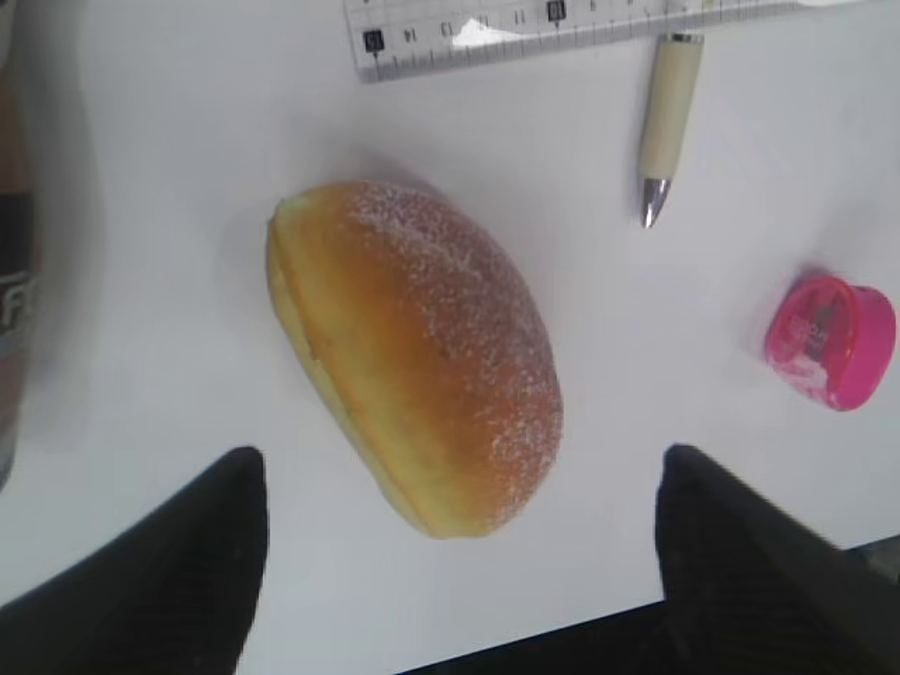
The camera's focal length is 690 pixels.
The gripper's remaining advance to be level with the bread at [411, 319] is 0.05 m.
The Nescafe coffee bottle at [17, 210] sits 0.16 m from the camera.
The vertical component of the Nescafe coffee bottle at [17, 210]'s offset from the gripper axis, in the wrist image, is 0.04 m up.
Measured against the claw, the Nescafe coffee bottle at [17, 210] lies left.
